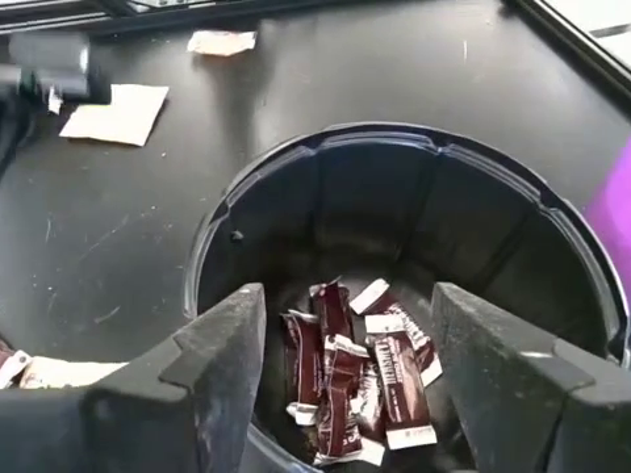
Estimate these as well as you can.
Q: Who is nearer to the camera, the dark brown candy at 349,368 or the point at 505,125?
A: The closer one is the dark brown candy at 349,368.
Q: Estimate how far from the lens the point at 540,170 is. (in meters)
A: 0.40 m, roughly.
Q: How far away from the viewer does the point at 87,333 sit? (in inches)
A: Approximately 12 in.
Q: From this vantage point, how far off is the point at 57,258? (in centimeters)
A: I'd estimate 33 cm.
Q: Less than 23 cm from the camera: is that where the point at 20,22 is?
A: No.
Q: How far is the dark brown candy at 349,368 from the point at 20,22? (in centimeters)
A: Estimated: 53 cm.
